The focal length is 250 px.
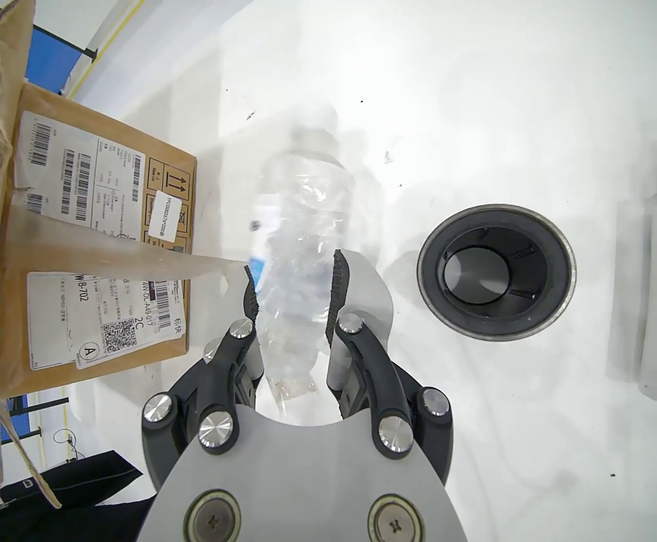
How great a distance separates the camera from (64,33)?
7.266ft

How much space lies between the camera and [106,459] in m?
0.835

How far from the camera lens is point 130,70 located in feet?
6.272

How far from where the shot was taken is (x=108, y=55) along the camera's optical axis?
2230 mm

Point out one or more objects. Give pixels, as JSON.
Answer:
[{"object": "bottle", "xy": [303, 206]}]

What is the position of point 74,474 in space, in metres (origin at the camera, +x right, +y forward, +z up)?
(-0.767, 0.741, -0.682)

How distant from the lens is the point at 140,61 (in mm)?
1821

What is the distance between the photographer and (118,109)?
6.339 feet

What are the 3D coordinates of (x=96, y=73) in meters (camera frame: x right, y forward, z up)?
(-2.179, 2.351, 1.966)

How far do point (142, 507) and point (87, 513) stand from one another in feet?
0.523

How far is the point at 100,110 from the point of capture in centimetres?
215.9

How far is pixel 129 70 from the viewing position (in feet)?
6.304
